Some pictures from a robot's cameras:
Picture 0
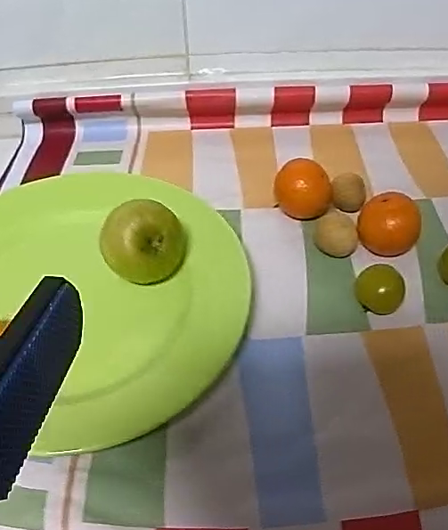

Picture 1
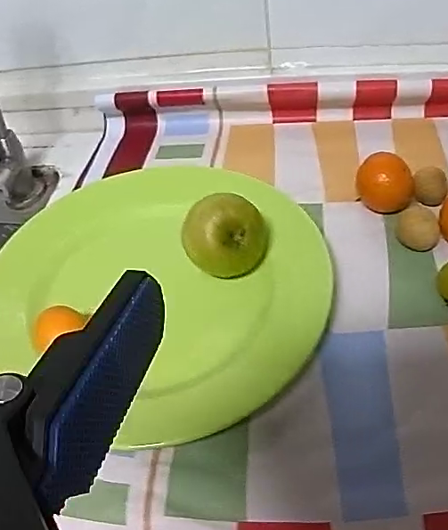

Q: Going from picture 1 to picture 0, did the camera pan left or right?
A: right
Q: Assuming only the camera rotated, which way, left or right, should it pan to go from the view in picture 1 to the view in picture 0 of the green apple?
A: right
